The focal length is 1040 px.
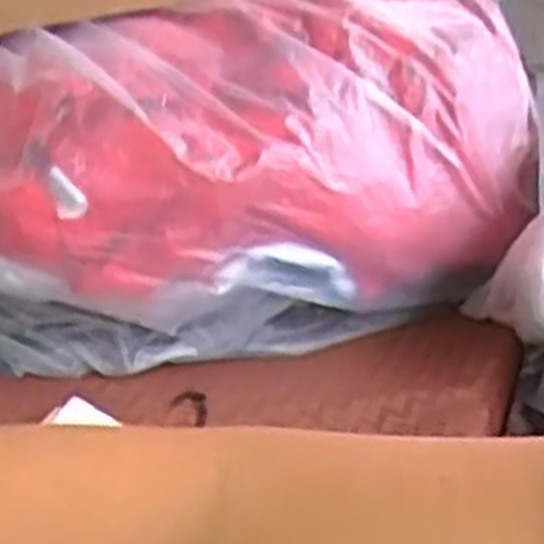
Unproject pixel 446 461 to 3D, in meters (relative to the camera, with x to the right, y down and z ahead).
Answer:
(0.040, 0.043, 0.247)

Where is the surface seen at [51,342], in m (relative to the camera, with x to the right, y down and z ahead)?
(-0.158, 0.050, 0.742)

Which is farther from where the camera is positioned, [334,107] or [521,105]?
[521,105]

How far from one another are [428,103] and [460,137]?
0.039 m

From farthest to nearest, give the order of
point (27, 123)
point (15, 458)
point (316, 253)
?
point (316, 253)
point (27, 123)
point (15, 458)

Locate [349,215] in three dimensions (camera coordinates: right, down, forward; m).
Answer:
(0.053, -0.039, 0.722)

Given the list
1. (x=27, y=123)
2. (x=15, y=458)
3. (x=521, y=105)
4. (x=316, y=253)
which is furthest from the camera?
(x=521, y=105)

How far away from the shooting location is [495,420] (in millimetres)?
779

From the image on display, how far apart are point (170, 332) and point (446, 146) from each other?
0.246m

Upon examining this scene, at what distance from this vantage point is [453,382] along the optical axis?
78.8 centimetres

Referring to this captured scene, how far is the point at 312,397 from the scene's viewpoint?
763 mm

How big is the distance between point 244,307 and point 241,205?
84 millimetres

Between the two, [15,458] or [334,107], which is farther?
[334,107]

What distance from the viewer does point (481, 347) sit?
2.666 ft

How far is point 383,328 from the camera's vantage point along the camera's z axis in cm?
81.1

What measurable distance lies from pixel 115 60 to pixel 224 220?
13.8 cm

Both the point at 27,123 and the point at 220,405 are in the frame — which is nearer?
the point at 27,123

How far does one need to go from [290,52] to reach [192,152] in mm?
129

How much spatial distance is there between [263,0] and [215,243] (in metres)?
0.210

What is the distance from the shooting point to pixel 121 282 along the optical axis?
68.5cm

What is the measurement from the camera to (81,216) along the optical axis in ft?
2.161

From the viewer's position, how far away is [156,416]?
74.0 centimetres

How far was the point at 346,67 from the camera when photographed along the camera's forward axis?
0.747 meters
